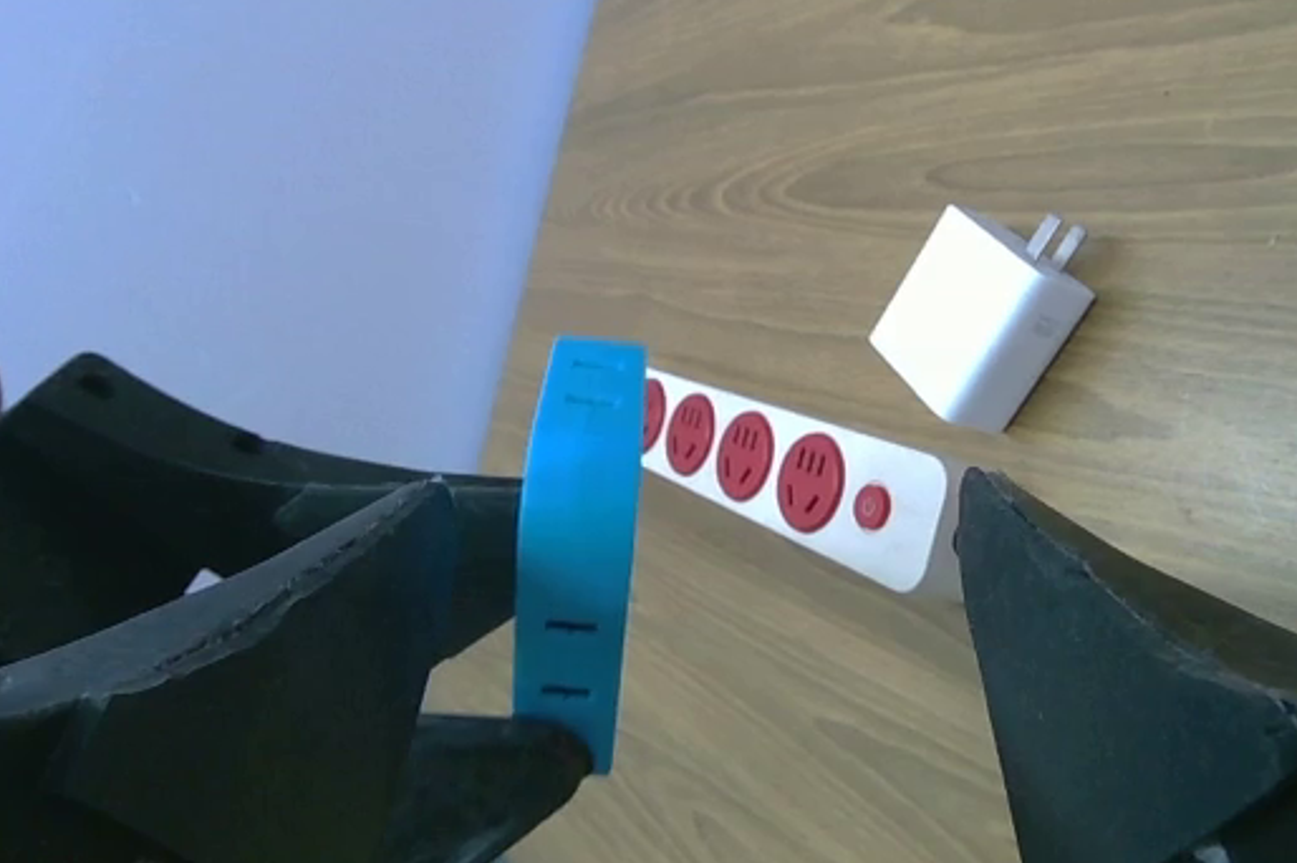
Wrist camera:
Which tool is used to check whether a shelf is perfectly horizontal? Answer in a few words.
A spirit level
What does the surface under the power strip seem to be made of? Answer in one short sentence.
It seems to be made of wood or a wood-look laminate.
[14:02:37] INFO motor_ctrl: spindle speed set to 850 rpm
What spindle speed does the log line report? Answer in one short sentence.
The log line reports a spindle speed of 850 rpm.
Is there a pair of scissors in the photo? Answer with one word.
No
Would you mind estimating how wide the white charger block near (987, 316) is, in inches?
2.2
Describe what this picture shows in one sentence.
Dark gripper fingers and a blue band are seen above a wood-grain surface holding a white power strip with red sockets and a white plug-in charger.
